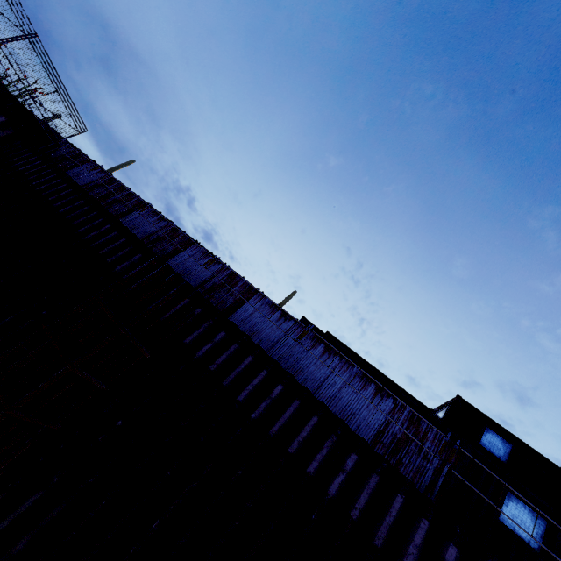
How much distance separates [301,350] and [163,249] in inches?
297

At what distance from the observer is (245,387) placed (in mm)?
6445

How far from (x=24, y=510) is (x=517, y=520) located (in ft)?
35.5

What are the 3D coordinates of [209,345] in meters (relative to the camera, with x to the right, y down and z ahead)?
(-1.76, 1.63, 7.02)

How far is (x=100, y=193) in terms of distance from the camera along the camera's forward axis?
48.6ft

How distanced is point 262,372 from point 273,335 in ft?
10.8

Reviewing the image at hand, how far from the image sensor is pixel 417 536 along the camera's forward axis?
193 inches

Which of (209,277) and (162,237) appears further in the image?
(162,237)

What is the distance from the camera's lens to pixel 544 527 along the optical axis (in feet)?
22.5

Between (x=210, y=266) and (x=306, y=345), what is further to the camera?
(x=210, y=266)

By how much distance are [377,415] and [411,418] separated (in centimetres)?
100

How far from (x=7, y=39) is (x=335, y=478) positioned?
19.2 meters

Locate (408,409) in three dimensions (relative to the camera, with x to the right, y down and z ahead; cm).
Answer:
(384, 390, 845)

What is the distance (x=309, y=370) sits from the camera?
915 centimetres

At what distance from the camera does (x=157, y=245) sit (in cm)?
1252

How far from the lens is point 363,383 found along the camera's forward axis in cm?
890

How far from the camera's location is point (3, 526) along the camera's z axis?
16.2 ft

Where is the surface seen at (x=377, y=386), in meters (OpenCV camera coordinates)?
(3.06, 3.34, 8.86)

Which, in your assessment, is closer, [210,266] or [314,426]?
[314,426]

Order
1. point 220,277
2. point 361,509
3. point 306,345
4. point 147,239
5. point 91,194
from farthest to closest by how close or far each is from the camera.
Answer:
point 91,194
point 147,239
point 220,277
point 306,345
point 361,509

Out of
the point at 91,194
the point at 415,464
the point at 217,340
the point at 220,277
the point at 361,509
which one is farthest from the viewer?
the point at 91,194

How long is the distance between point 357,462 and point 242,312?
6.19 meters

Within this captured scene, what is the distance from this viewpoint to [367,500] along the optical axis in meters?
5.21
